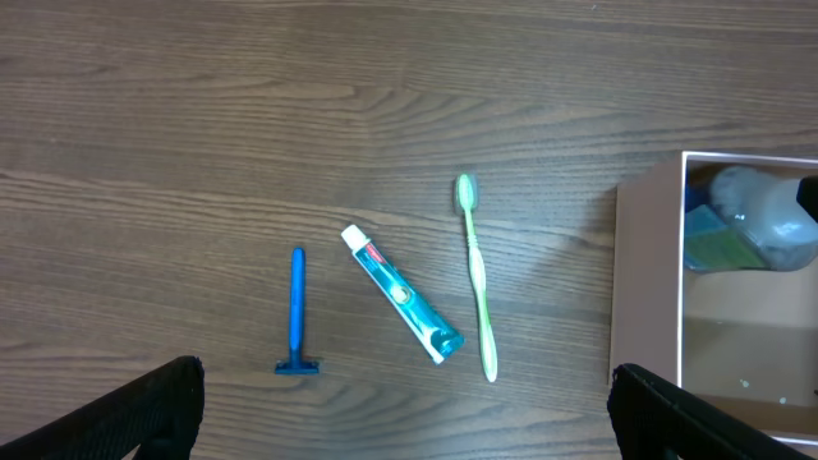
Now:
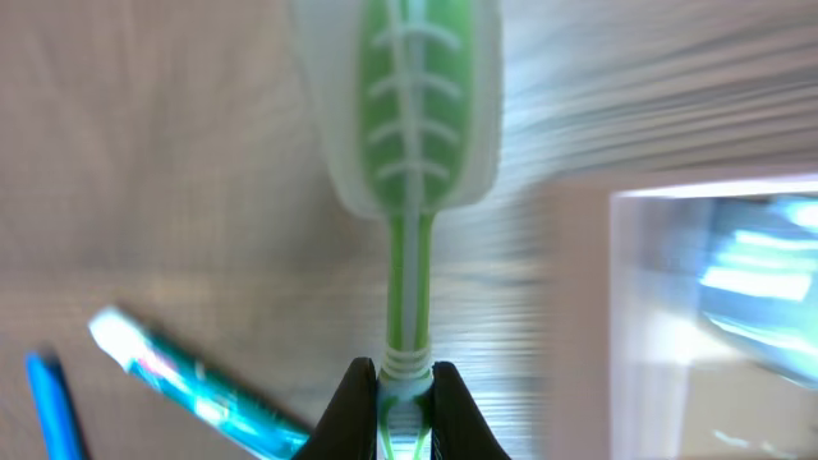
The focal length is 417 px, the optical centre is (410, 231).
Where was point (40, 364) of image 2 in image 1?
[299, 253]
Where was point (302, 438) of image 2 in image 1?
[448, 333]
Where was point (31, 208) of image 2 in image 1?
[319, 165]
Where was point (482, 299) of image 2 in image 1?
[574, 257]
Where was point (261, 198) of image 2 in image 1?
[451, 178]
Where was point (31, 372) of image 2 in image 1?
[294, 257]
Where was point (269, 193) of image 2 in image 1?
[456, 175]
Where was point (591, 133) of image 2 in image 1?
[643, 168]
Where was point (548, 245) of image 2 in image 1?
[617, 229]
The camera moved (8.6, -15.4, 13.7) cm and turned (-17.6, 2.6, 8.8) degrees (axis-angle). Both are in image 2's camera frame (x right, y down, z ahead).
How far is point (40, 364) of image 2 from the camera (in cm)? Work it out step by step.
Same point in image 1: (299, 253)
Lens distortion: small
Without the rotation = (299, 253) rotated by (17.6, -2.6, -8.8) degrees = (270, 142)
Disparity in x = 270 - 40 = 230 px
Pixels from centre = 270 - 410 = -140 px
Depth = (focal length * move right - pixels from centre * move ahead) / disparity = (417 * 8.6 - (-140) * 13.7) / 230 = (3586.2 - (-1918)) / 230 = 5504.2 / 230 = 23.9 cm
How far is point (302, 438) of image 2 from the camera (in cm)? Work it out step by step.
Same point in image 1: (448, 333)
Lens distortion: small
Without the rotation = (448, 333) rotated by (17.6, -2.6, -8.8) degrees = (433, 198)
Disparity in y = 198 - 438 = -240 px
Pixels from centre = 198 - 231 = -33 px
Depth = (focal length * move down - pixels from centre * move ahead) / disparity = (417 * (-15.4) - (-33) * 13.7) / (-240) = (-6421.8 - (-452.1)) / (-240) = -5969.7 / (-240) = 24.9 cm
